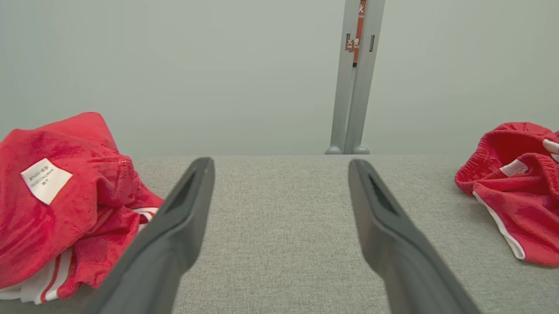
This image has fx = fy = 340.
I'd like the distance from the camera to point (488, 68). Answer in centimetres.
75.8
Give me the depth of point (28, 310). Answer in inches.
9.9
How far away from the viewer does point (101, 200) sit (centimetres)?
26.1
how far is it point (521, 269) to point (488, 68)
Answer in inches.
23.9
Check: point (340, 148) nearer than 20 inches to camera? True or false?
false
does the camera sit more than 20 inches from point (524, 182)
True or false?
false
